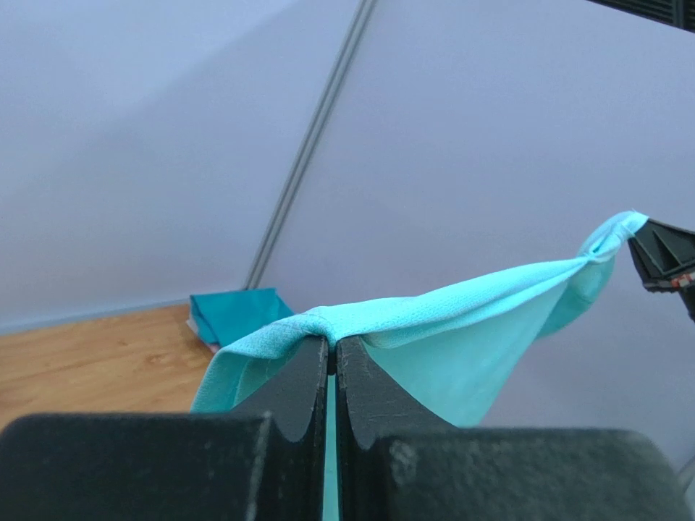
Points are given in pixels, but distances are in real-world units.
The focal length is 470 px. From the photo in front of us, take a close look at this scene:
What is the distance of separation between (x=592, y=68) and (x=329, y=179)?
0.610m

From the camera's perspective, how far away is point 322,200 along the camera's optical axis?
1.207 metres

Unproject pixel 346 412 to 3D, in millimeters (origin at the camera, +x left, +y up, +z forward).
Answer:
(0, -24, 75)

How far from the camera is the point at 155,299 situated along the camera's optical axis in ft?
3.612

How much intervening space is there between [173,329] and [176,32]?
605 mm

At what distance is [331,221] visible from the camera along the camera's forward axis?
3.923 ft

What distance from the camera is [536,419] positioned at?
0.904 metres

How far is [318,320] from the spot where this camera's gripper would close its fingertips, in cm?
2.1

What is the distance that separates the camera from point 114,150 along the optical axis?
818 mm

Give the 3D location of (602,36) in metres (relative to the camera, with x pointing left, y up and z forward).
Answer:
(-0.437, 0.384, 0.814)

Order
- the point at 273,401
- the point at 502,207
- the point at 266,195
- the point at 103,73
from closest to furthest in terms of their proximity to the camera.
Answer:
the point at 273,401, the point at 103,73, the point at 502,207, the point at 266,195

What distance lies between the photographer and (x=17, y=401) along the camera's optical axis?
72.5cm

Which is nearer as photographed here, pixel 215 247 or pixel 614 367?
pixel 614 367

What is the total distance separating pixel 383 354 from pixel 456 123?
917 mm

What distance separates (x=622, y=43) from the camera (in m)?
0.797

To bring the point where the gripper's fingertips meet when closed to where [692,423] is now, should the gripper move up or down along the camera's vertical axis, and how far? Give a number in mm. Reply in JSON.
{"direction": "down", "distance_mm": 242}

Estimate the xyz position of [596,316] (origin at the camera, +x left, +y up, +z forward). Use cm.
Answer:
(-43.4, -9.8, 82.9)

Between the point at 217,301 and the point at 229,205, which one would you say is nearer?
the point at 217,301

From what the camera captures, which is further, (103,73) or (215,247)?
(215,247)

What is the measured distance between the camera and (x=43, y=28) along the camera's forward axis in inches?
25.17

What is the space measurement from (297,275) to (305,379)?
118.6 cm

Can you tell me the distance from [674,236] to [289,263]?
3.042ft

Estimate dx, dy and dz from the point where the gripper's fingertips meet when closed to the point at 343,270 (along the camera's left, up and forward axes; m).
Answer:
(0.007, -0.006, 1.035)

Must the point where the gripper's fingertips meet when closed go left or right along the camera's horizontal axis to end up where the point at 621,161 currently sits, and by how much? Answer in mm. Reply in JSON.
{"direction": "right", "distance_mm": 471}

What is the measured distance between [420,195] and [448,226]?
94 mm

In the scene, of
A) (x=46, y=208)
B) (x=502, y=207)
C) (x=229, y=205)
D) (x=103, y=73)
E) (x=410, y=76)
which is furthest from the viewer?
(x=229, y=205)

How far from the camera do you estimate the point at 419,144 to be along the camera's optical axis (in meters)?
1.035
